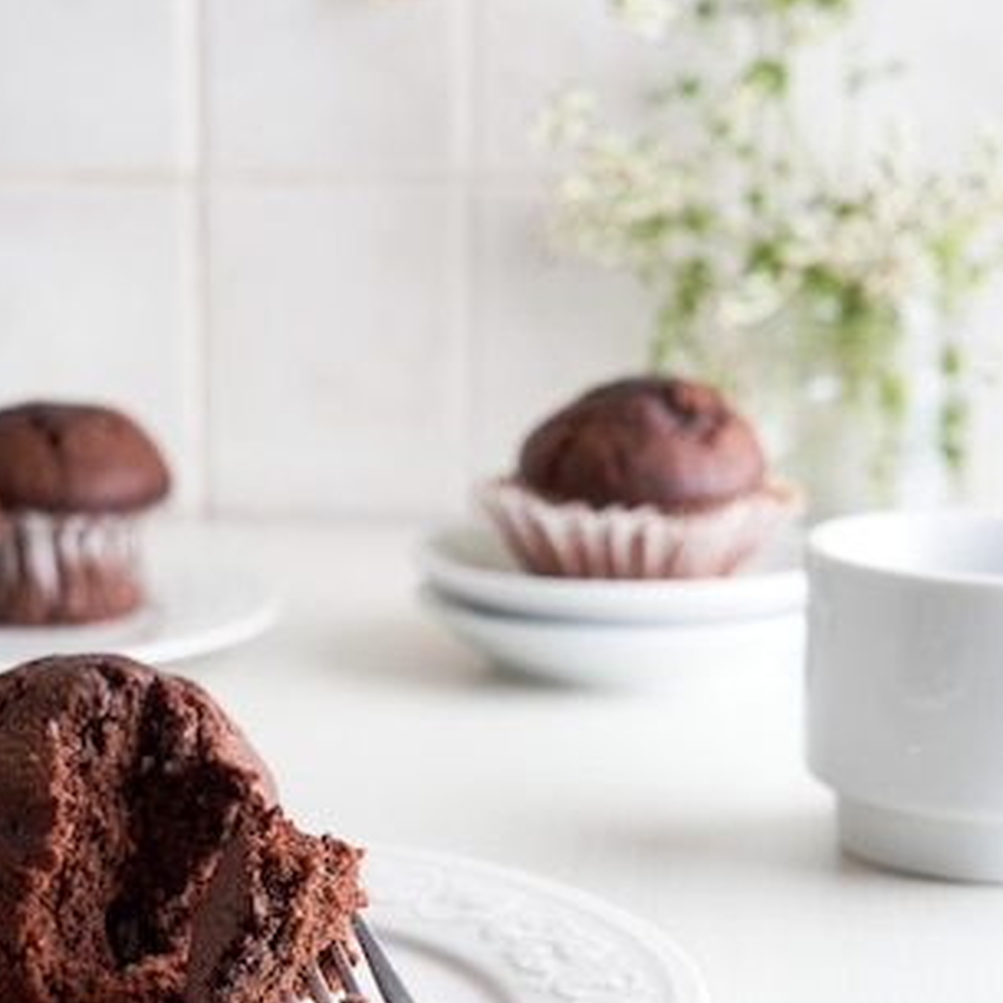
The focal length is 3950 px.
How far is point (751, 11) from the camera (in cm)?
139.1
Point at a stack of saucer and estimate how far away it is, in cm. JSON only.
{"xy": [616, 616], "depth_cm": 120.7}
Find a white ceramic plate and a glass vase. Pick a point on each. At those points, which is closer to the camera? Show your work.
White ceramic plate: at (610, 600), depth ≈ 120.1 cm
Glass vase: at (856, 406), depth ≈ 134.8 cm
Depths: 120.1 < 134.8
Answer: white ceramic plate
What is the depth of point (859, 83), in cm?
138.8
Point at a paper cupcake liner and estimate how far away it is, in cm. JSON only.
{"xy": [633, 534], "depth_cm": 123.6}
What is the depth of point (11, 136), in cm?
146.3
